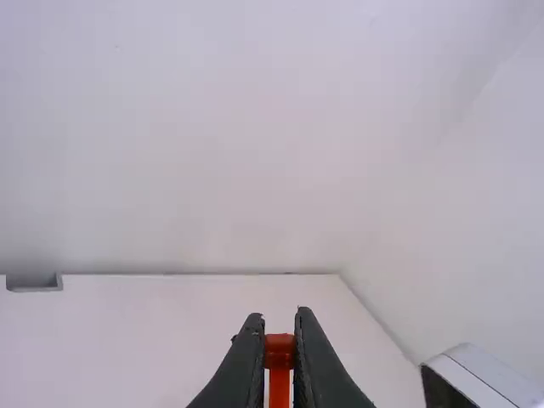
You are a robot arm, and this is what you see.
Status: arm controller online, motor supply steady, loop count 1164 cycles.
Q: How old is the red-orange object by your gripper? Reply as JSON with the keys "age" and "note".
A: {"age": null, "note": "The photo can't show how old the object is."}
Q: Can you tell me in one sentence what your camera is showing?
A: My dark gripper fingers are at the bottom with a red-orange object between them, in front of a plain white surface and pale walls, with grey items at the left and right edges.
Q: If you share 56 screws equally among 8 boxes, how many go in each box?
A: Each box gets 7 screws.
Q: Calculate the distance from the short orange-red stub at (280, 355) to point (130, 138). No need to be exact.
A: 44 cm.
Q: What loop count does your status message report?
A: 1164 cycles
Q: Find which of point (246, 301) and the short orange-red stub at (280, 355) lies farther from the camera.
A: Point (246, 301).
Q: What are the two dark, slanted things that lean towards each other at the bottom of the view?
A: My gripper's fingers
